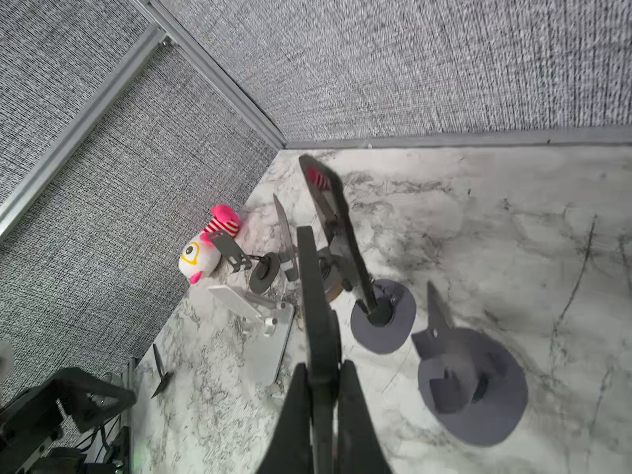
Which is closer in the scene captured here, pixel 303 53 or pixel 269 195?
pixel 303 53

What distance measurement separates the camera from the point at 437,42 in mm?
318

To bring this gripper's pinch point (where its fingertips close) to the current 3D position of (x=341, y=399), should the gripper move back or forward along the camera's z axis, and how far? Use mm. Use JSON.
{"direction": "back", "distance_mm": 21}

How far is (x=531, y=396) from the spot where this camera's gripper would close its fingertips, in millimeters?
210

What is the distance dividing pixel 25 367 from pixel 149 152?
562 millimetres

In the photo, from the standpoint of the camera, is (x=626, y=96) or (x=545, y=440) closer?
(x=545, y=440)

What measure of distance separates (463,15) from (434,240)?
0.234 metres

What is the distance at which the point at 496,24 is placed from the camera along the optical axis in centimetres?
26.7

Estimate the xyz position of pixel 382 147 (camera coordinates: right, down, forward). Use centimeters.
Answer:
(12.6, -15.9, 49.6)

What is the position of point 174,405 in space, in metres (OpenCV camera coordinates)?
(-0.268, 0.297, 0.516)

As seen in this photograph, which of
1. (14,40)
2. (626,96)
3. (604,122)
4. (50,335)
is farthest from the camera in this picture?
(50,335)

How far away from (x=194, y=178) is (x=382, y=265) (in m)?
0.625

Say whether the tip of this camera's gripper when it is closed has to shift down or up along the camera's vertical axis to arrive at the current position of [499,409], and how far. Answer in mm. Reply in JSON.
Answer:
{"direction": "down", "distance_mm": 81}

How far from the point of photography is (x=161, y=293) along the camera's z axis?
77.9 cm

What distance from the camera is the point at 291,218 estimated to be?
568mm

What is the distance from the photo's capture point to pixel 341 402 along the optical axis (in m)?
0.075

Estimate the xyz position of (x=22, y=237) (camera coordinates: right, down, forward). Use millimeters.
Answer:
(-648, 1, 594)

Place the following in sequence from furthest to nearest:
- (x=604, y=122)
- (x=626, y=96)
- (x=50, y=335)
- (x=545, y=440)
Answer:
(x=50, y=335) > (x=604, y=122) > (x=626, y=96) > (x=545, y=440)

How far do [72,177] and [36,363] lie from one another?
43.3 centimetres

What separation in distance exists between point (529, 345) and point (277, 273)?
37.9 centimetres

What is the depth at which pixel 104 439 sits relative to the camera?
0.570 meters

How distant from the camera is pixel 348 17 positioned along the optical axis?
1.189 ft

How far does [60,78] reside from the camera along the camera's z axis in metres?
0.563

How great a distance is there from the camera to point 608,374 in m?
0.185

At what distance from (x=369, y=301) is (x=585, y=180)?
23.3cm

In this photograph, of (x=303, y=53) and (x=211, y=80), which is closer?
(x=303, y=53)

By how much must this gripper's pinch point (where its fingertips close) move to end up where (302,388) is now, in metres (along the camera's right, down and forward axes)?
(-0.004, -0.005, -0.016)
